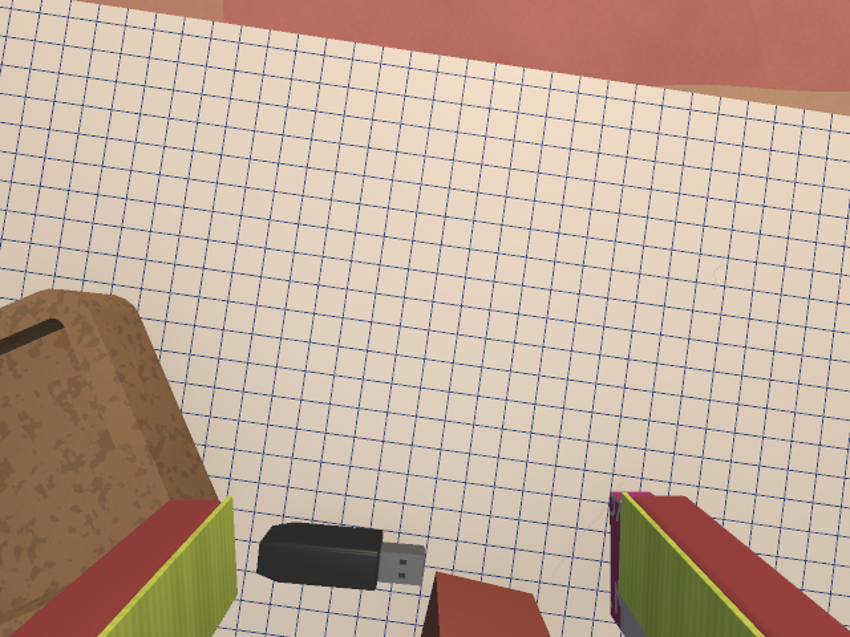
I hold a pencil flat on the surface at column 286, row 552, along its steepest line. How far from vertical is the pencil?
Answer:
~87 deg.
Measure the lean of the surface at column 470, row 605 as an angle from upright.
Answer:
~0 deg.
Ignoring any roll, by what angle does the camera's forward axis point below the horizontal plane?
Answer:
~89 deg.
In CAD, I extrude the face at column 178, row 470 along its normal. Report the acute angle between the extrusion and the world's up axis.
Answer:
~90 deg.
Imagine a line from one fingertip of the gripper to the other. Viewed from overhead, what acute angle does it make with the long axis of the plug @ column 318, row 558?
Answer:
~6 deg.
